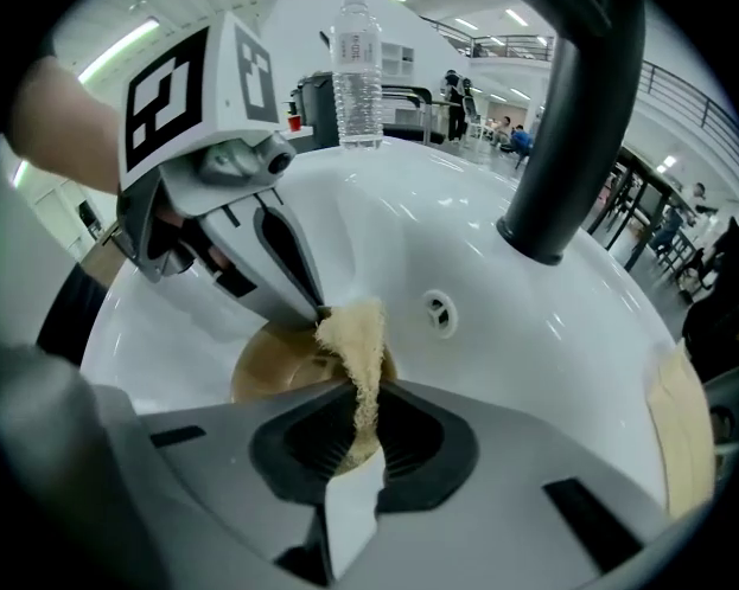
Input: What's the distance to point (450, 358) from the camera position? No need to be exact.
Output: 90 millimeters.
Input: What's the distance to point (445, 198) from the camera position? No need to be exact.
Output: 117 millimeters.
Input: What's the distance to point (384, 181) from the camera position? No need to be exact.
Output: 150 millimeters.
